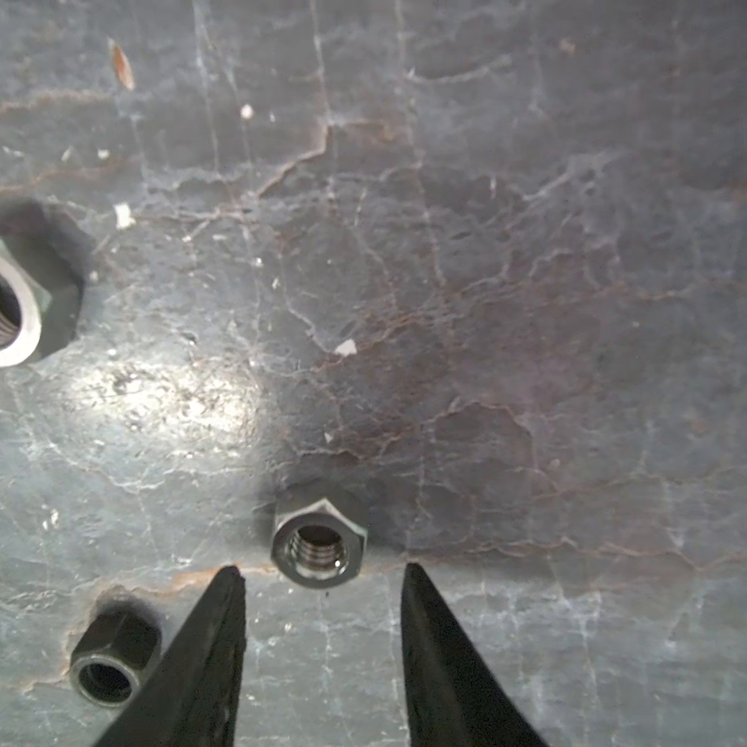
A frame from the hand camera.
**Question:** In photo terms, if a rope tied to the larger nut at (0, 300) is pulled leftwards, does the larger nut at (0, 300) move toward the centre or away from the centre?
A. away from the centre B. toward the centre
**Answer:** A

**Question:** If the box drawn around the silver nut at (319, 540) is expanded until it covers the small black nut at (114, 660) too, which vertical edge of the box stays where it was, the left or right one?
A. left B. right
**Answer:** B

**Question:** If I tell someone standing where the camera is to look left of the larger nut at (0, 300) to find the silver nut at (319, 540), is that correct advice?
A. no B. yes
**Answer:** A

**Question:** Is the small black nut at (114, 660) less or more of a hazard to an arm working on the left side of the view than to one on the right?
A. less B. more
**Answer:** B

